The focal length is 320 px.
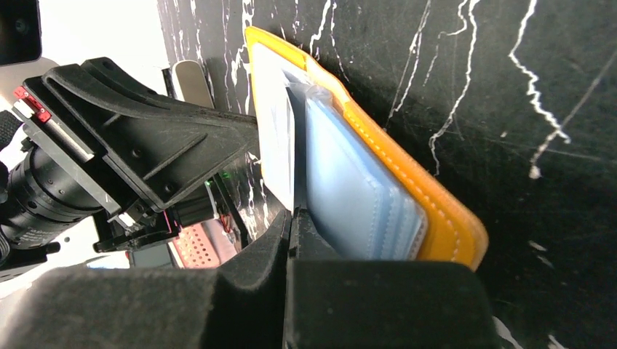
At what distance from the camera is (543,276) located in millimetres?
72

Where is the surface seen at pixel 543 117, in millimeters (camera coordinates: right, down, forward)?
(47, -12, 63)

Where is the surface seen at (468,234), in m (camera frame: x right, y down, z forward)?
(0.036, 0.013, 0.070)

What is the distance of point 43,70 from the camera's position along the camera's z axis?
19.8 centimetres

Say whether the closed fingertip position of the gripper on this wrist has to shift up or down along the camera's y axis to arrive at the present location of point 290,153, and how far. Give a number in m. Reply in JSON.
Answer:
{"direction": "up", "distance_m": 0.029}

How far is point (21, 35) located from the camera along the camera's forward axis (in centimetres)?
18.4

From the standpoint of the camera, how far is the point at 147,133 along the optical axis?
194mm

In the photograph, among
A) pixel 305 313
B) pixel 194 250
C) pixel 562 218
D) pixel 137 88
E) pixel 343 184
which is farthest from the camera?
pixel 194 250

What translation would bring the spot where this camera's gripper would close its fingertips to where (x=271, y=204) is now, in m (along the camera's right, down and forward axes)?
(-0.021, 0.003, 0.098)

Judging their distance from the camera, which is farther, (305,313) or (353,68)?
(353,68)

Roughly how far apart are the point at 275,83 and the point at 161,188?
0.112 meters

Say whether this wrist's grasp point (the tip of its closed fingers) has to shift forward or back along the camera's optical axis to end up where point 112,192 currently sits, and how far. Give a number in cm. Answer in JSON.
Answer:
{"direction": "forward", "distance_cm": 4.3}

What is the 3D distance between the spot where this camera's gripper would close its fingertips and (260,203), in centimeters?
13.1

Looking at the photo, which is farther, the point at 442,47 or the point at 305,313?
the point at 442,47

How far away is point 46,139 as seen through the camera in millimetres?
176

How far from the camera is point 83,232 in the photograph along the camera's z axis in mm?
367

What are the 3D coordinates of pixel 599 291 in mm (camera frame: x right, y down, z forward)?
(59, 23, 63)

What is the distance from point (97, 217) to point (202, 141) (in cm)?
25.6

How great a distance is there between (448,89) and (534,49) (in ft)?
0.069

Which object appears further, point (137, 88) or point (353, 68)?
point (137, 88)

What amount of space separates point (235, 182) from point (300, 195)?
0.706ft

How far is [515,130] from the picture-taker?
6.9cm

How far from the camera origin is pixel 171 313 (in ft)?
0.099

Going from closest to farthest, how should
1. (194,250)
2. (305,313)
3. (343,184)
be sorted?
(305,313) < (343,184) < (194,250)

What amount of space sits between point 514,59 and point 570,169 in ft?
0.082

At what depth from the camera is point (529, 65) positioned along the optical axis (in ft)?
0.205

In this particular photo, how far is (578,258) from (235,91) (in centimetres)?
22.9
